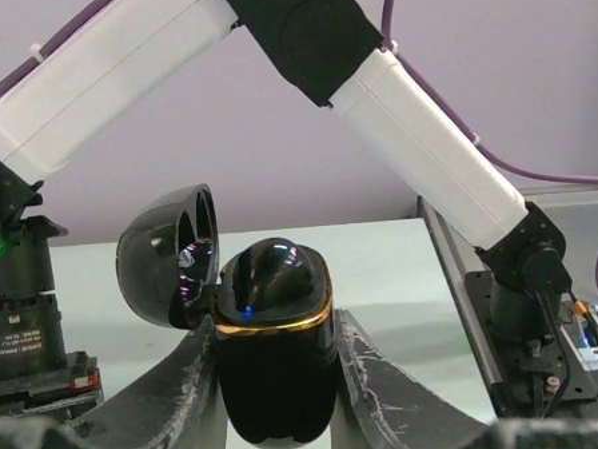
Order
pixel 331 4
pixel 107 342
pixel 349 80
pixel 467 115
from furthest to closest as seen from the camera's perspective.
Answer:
pixel 467 115
pixel 107 342
pixel 349 80
pixel 331 4

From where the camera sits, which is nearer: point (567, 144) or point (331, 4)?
point (331, 4)

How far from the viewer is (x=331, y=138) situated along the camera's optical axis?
2.620ft

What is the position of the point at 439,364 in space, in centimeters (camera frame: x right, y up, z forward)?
(13.4, -13.3, 54.3)

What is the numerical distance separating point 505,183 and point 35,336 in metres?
0.374

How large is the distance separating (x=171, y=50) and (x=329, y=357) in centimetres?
29.8

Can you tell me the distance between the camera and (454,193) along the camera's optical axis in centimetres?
44.2

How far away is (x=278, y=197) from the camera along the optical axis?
0.839 m

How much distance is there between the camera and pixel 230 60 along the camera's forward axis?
2.461 ft

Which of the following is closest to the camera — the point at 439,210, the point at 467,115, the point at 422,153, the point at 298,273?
the point at 298,273

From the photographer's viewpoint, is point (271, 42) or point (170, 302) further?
point (271, 42)

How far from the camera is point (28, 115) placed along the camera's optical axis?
365 millimetres

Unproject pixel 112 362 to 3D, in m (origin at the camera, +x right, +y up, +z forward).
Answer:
(-0.193, -0.143, 0.584)

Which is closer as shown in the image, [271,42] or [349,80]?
[271,42]

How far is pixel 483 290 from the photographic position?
618 mm

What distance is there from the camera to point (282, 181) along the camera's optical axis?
0.827 m

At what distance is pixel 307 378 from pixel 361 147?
72.9cm

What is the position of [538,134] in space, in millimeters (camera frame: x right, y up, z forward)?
(328, 123, 795)

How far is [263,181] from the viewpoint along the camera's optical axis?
827 millimetres

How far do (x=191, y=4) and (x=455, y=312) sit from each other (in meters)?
0.413

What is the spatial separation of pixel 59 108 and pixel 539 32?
1.994 feet

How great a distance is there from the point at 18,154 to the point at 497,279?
392mm

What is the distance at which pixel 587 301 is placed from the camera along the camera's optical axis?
59.3 centimetres
